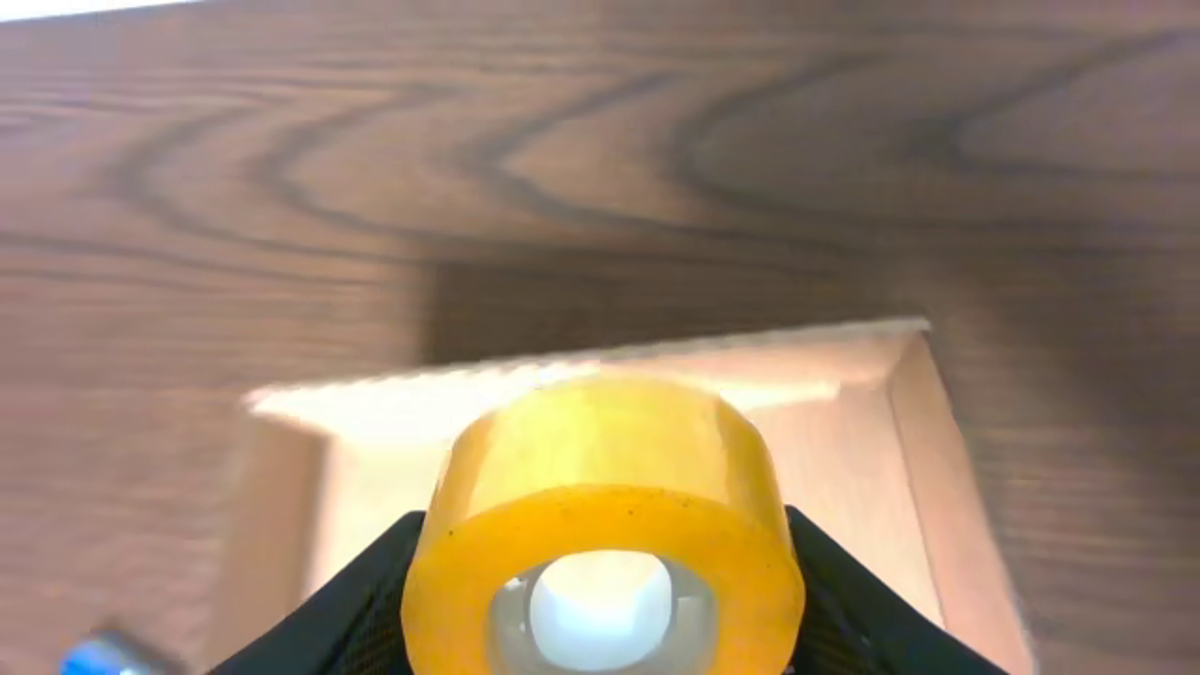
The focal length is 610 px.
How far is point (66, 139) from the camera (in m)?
0.329
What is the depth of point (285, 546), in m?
0.283
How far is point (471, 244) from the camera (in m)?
0.285
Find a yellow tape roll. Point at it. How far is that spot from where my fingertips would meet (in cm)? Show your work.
Where the fingertips would meet: pixel (593, 558), depth ~ 9.5 cm
Yellow tape roll: pixel (619, 465), depth ~ 6.5 cm
Ahead = object depth - fingertip depth = 6.5 - 9.5 = -3.0 cm
Right of the fingertips ~ 0.3 cm
Down from the fingertips ~ -2.1 cm
Distance = sqrt(ahead**2 + right**2 + down**2) = sqrt((-3.0)**2 + 0.3**2 + (-2.1)**2) = 3.7 cm
